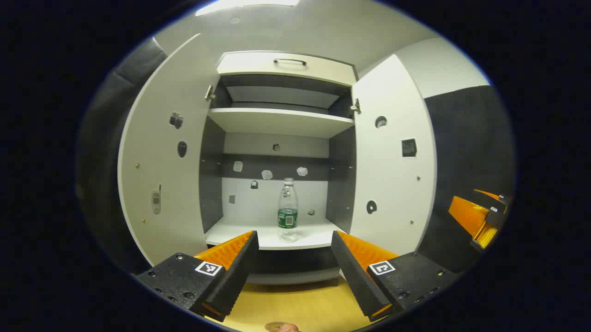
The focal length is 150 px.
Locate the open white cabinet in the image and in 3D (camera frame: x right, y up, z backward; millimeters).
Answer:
(281, 120), at (-42, 174, -448)

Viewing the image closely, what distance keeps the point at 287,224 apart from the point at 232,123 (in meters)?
0.420

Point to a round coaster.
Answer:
[274, 326]

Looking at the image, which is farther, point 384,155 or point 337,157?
point 337,157

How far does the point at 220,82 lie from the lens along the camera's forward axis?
0.356 meters

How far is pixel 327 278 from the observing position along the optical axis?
36.2 cm

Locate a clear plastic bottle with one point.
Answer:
[287, 210]

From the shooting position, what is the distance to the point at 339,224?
1.629 ft

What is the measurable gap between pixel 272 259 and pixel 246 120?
605 mm

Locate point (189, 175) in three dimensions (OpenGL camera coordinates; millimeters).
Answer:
(-241, -18, -273)

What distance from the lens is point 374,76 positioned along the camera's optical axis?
0.933ft

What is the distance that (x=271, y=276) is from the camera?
0.375 meters

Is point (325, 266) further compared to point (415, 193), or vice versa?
point (325, 266)

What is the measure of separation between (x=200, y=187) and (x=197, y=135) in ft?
0.569

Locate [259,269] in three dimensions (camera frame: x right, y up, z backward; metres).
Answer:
(-0.129, -0.421, -0.410)

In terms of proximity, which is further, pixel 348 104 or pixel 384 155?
pixel 348 104

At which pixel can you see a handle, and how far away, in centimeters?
(289, 61), 34.9 centimeters

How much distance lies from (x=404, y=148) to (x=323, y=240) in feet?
1.179

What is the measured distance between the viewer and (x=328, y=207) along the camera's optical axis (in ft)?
1.989

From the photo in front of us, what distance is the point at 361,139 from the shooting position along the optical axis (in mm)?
380

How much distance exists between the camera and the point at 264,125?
0.503 metres
